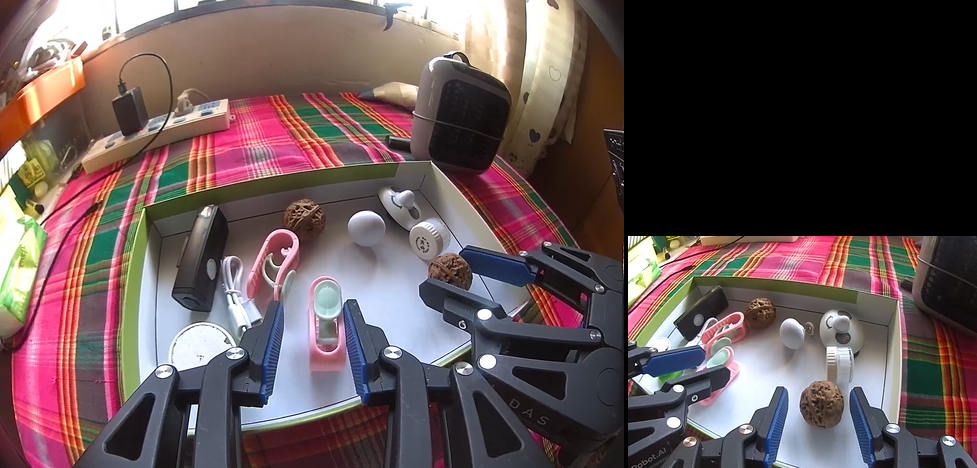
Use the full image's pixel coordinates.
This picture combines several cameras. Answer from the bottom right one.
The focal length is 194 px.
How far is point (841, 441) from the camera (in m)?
0.12
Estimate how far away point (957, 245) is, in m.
0.12
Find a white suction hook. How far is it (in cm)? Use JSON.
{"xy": [840, 329], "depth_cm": 15.0}
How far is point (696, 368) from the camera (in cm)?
14.7
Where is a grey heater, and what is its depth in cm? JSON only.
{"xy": [971, 268], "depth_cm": 12.3}
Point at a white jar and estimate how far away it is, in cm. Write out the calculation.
Position in the image: (838, 364)
Endpoints: (826, 367), (853, 367)
Apparent size = 853 - 826 = 27 px
Actual size ≈ 1.8 cm
Distance = focal length · actual size / apparent size = 194 · 1.8 / 27 = 12.9 cm
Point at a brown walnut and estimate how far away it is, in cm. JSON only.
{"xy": [821, 407], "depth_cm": 10.9}
